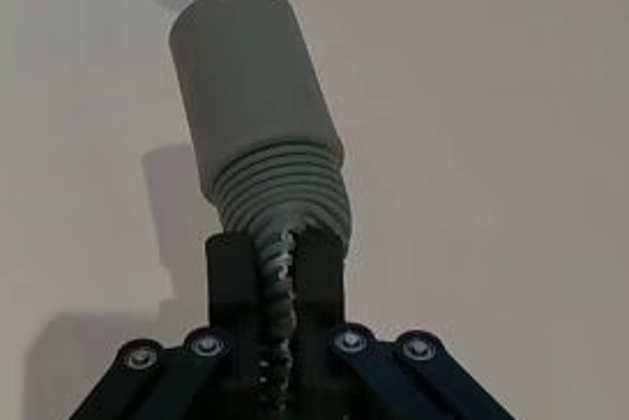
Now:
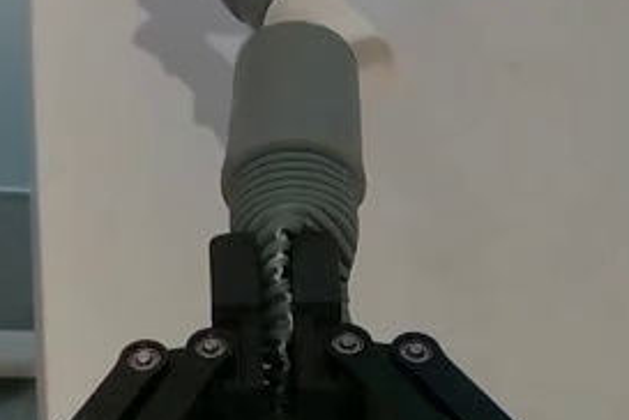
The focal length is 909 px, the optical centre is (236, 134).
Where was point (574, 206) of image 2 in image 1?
[387, 30]
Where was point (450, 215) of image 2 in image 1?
hidden
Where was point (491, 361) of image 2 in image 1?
hidden
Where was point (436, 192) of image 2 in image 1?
hidden
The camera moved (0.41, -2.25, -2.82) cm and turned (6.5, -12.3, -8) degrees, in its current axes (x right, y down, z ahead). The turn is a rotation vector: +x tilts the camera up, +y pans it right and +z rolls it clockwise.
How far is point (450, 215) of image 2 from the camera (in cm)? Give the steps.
Match in image 1: hidden, so can't triangulate
Estimated depth: about 46.7 cm
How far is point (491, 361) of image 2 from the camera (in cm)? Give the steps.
Match in image 1: hidden, so can't triangulate
Estimated depth: about 41.2 cm
